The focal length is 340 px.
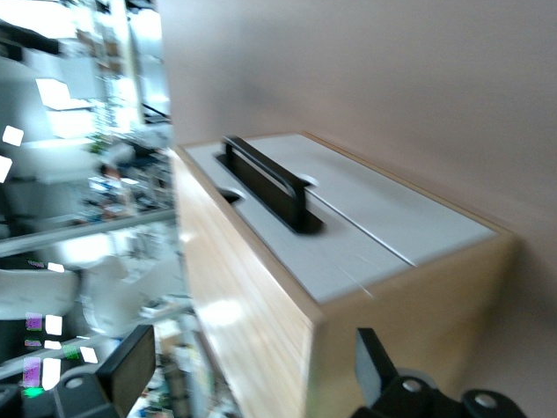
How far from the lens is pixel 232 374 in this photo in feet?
1.338

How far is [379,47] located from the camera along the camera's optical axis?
0.369 m

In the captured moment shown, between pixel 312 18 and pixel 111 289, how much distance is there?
932 millimetres

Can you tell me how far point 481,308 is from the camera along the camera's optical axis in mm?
308

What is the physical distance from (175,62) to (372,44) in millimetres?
948

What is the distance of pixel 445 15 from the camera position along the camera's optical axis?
0.296 metres

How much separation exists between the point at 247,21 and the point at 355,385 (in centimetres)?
62.3

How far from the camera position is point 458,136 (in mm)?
307

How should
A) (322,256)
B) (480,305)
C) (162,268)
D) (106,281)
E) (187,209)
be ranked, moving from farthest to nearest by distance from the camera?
(162,268) > (106,281) > (187,209) > (480,305) > (322,256)

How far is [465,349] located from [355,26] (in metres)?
0.374

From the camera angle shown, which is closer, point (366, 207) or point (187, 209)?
point (366, 207)

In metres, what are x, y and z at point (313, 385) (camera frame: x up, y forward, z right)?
(-0.116, 0.223, 0.023)

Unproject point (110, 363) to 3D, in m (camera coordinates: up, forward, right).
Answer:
(-0.053, 0.116, -0.058)

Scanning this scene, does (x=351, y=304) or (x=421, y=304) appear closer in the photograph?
(x=351, y=304)

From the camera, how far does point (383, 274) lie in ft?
0.751

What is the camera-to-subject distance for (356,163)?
41.1 cm

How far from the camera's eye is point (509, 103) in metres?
0.263
